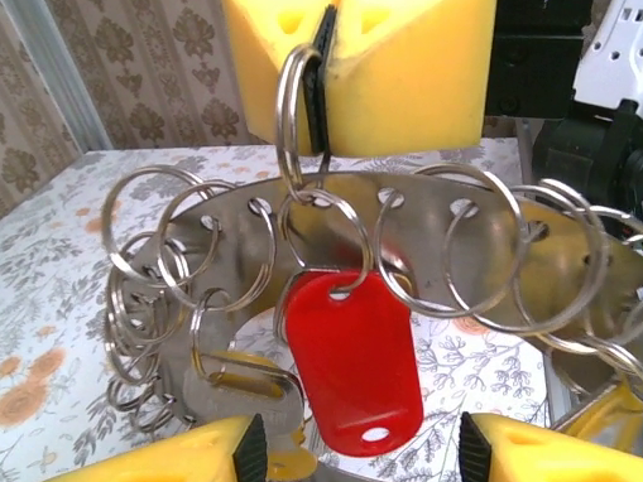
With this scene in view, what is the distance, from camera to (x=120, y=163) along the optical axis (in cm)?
81.0

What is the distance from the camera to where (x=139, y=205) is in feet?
2.249

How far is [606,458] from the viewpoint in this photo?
0.066 metres

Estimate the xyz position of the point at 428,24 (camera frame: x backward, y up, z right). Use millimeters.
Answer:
(-76, 34, 17)

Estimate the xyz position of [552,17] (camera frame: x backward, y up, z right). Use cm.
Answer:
(-12.9, 6.0, 6.2)

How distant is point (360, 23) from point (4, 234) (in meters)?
0.745

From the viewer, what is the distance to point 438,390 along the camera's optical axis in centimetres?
36.8

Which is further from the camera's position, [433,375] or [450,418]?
[433,375]

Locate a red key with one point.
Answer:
(356, 356)

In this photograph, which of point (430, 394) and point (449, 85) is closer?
point (449, 85)

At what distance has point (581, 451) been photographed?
0.226 ft

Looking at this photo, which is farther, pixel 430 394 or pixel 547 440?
pixel 430 394

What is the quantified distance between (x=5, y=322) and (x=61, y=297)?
57 millimetres

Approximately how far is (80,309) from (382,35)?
0.528 meters

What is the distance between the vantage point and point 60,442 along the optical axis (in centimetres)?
39.2

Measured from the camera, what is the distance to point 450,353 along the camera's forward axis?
0.394 metres

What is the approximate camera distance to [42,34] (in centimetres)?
80.7

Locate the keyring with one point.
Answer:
[431,199]

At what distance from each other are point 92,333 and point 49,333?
48mm
